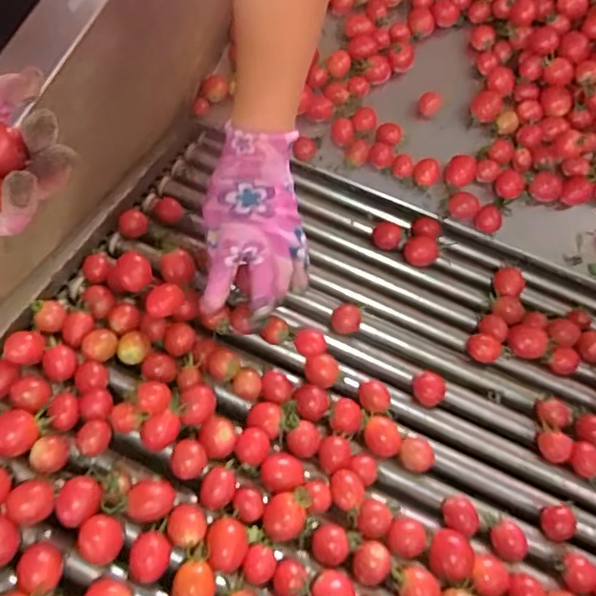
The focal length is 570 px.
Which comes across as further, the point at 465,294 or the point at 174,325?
the point at 465,294

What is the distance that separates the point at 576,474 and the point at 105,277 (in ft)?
1.450

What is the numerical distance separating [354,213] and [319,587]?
1.268 feet

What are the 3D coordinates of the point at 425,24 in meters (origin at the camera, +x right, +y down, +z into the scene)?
(0.148, -0.322, 0.652)

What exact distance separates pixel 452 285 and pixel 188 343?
29.5cm

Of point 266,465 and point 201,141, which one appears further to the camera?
point 201,141

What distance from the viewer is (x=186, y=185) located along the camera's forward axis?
622mm

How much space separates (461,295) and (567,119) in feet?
0.747

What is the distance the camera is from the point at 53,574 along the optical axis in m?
0.380

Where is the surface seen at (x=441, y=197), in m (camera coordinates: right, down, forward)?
(0.157, -0.113, 0.635)

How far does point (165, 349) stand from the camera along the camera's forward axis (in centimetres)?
48.8

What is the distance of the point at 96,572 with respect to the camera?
39.8 cm

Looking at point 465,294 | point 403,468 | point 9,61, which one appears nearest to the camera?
point 9,61

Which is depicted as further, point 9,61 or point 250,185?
point 250,185

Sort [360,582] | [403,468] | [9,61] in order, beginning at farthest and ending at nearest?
[403,468] > [360,582] > [9,61]

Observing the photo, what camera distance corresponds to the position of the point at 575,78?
24.12 inches

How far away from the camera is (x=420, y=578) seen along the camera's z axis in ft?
1.399

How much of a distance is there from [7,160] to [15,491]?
234mm

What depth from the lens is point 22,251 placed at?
435 millimetres

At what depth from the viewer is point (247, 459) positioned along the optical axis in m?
0.444

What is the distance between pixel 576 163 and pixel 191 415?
480mm

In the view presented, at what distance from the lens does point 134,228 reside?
0.553m

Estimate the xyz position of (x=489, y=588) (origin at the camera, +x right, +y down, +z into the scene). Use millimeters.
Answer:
(135, 203, 441)
